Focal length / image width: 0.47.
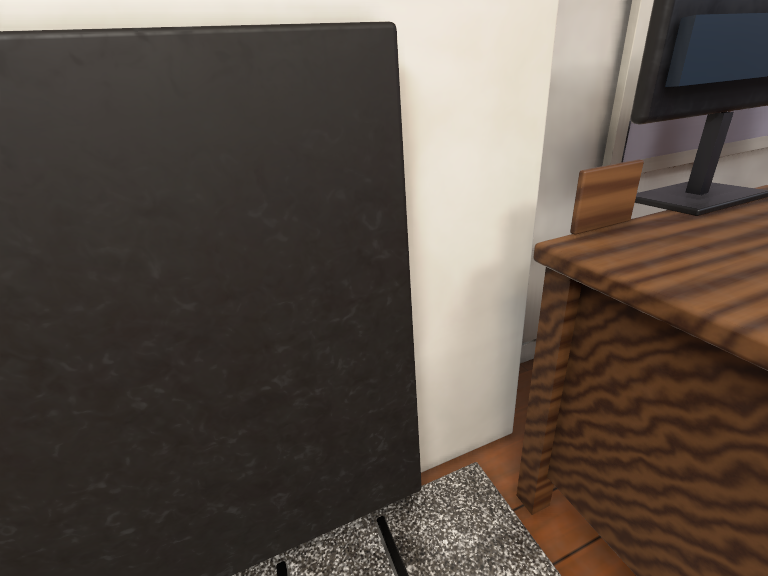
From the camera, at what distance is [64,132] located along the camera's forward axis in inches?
17.33

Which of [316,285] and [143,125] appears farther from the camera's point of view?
[316,285]

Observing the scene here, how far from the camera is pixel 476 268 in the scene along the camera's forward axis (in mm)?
868

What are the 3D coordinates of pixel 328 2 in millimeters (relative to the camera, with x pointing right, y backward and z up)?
(-83, -554, 426)

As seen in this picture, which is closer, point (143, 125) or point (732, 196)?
point (143, 125)

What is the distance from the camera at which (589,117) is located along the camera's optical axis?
1162 mm

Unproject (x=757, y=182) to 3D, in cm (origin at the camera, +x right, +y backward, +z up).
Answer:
(165.9, -164.8, 46.9)

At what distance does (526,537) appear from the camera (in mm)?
913

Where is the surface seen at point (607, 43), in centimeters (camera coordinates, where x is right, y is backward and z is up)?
(65.1, -108.1, 71.3)

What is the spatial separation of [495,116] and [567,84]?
1.774 feet

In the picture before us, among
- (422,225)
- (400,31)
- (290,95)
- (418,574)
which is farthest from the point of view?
(418,574)

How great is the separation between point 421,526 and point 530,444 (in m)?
0.354

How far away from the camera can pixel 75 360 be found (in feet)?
1.787

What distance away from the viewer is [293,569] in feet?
2.927

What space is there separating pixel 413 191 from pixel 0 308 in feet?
2.125

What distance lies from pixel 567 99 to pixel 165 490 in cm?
140.3

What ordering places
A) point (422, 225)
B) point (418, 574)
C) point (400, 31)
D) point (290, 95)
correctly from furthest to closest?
1. point (418, 574)
2. point (422, 225)
3. point (400, 31)
4. point (290, 95)

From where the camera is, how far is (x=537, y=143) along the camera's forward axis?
793 millimetres

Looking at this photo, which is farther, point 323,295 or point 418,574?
point 418,574

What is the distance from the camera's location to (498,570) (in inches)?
33.69

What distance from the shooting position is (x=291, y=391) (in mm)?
712

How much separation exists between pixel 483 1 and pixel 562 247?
0.446 m

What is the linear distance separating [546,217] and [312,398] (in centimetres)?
98.3
